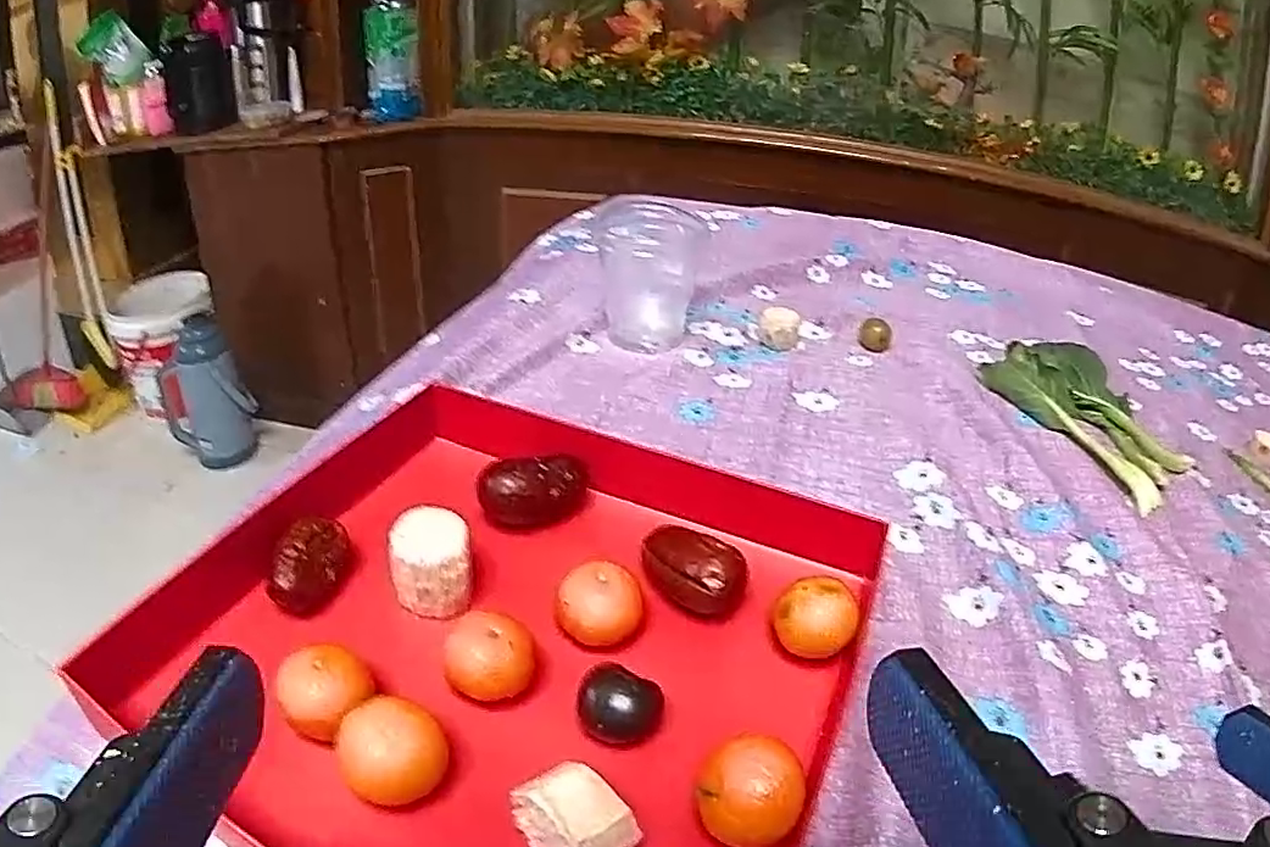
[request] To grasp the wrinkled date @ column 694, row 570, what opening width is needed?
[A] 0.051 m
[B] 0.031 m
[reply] [B]
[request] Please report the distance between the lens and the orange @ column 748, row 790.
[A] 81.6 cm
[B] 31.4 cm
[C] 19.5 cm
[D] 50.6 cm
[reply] [C]
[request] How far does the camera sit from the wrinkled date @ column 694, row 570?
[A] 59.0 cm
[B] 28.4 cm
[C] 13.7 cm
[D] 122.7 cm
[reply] [B]
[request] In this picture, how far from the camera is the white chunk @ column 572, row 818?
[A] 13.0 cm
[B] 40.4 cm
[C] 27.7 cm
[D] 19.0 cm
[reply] [D]
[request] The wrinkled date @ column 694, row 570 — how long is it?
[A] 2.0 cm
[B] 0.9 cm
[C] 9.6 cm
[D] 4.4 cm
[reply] [D]
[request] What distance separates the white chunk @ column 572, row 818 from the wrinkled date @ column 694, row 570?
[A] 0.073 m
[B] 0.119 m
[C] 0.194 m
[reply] [B]
